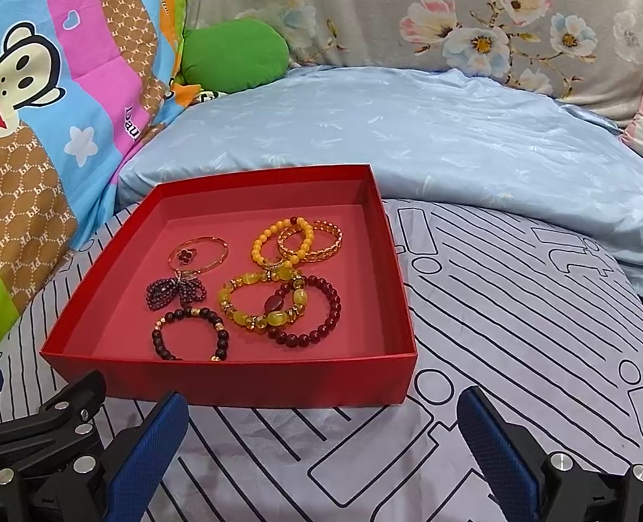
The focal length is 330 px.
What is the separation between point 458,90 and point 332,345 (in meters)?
0.876

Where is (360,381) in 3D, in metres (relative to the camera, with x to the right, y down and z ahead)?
(0.020, 0.060, 0.160)

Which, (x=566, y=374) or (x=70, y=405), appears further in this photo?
(x=566, y=374)

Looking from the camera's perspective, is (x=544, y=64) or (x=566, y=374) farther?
(x=544, y=64)

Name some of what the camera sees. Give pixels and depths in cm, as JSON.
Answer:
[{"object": "green cushion", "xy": [235, 55], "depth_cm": 83.2}, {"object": "pale grey sheet", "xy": [510, 370], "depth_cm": 19.0}, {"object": "light blue pillow", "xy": [429, 138], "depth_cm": 45.0}]

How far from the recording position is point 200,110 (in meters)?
0.700

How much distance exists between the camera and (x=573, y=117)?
73.7 centimetres

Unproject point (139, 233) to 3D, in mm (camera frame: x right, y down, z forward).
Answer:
(-187, -33, 307)

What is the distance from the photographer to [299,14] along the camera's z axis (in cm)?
87.2

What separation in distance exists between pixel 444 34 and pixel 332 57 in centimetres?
37.5

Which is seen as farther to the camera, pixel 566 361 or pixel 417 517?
pixel 566 361

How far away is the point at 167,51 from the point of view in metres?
0.610

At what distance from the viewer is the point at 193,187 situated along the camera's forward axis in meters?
0.350

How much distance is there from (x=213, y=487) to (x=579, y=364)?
259 millimetres

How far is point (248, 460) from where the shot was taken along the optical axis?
15.7 centimetres

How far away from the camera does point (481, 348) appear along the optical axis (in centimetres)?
20.6

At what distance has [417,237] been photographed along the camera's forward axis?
311mm

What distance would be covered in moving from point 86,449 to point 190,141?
51.1 centimetres
